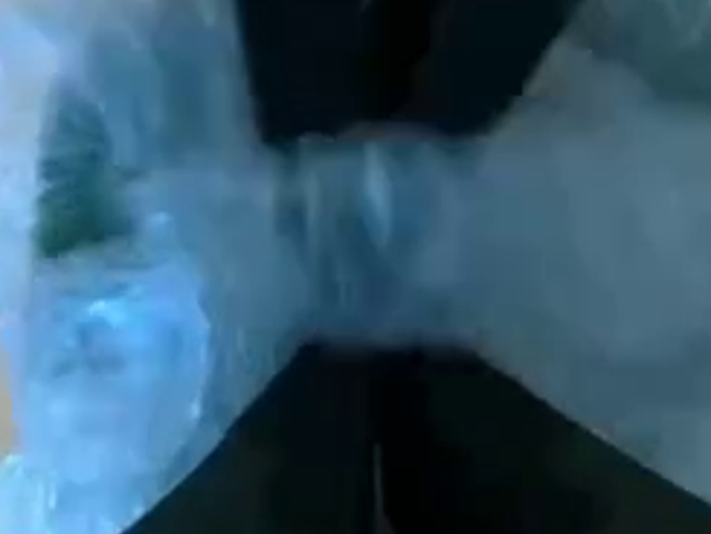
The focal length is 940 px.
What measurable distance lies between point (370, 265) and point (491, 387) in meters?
0.016

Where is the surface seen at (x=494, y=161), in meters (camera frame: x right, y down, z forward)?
(0.013, -0.010, 0.093)

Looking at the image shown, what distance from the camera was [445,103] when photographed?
8.4cm

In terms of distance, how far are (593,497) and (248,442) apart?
0.083 feet

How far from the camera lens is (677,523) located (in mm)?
64

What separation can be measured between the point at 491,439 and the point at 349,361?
0.066 ft

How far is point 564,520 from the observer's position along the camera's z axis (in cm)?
6.4

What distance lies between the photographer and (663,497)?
0.068 m

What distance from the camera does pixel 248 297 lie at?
0.093 meters

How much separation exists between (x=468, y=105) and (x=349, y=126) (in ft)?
0.035

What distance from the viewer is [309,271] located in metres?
0.091

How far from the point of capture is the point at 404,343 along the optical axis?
9.4cm

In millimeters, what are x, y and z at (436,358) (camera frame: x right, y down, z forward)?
(8, 9, 93)

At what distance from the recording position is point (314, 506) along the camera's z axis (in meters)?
0.064

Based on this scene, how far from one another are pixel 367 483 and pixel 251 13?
0.039m

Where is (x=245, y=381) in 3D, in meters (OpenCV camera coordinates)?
(-0.011, 0.011, 0.094)

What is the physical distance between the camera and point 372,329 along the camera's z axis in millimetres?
92
